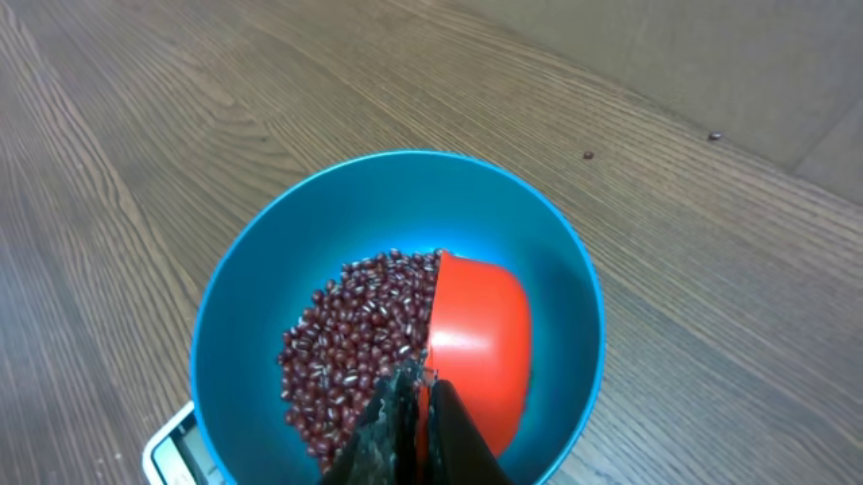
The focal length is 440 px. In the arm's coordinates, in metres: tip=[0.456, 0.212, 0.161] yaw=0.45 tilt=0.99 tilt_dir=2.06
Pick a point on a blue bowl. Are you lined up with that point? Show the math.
Blue bowl: pixel (244, 310)
Spot straight below the gripper: (448, 468)
Gap right in the picture ≈ -0.093 m
Gap up in the picture ≈ 0.060 m
Picture right, in the arm's axes = (cos(yaw), sin(yaw)) = (cos(0.45), sin(0.45)) = (0.900, 0.435)
Picture up, in the arm's axes = (-sin(yaw), cos(yaw)) = (-0.435, 0.900)
Move = gap right × picture right + gap up × picture up = -0.093 × (0.900, 0.435) + 0.060 × (-0.435, 0.900) = (-0.110, 0.014) m
Target = tip + move = (0.456, 0.212) + (-0.110, 0.014) = (0.346, 0.226) m
Distance to move = √((-0.110)² + 0.014²) = 0.111 m
Lined up (within 0.02 m)? 0.111 ≥ 0.02, so no
